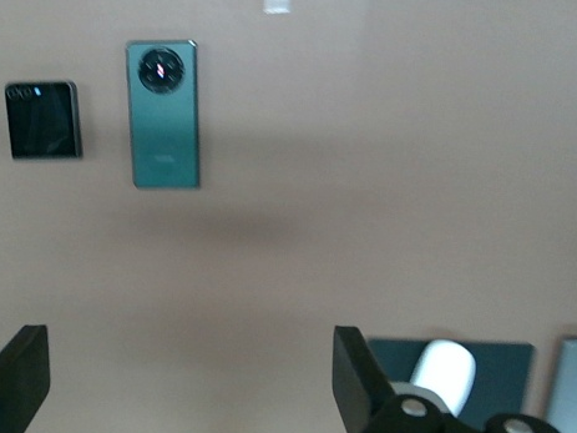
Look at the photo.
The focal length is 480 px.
Query: Tell me whether the jaws would still fall short of the phone at pixel (41, 106) once pushed 800 millimeters along their axis.
Result: no
Query: How much up-down offset separates the phone at pixel (41, 106) from the TCP's approach line in the tool frame? Use a full sentence.
Result: In end-effector coordinates, the vertical delta from the gripper's pointing axis to the phone at pixel (41, 106) is 83 millimeters up.
Query: Tell me whether the phone at pixel (41, 106) is left or right of the end effector. Use a full sentence.
Result: In this image, the phone at pixel (41, 106) sits on the gripper's left.
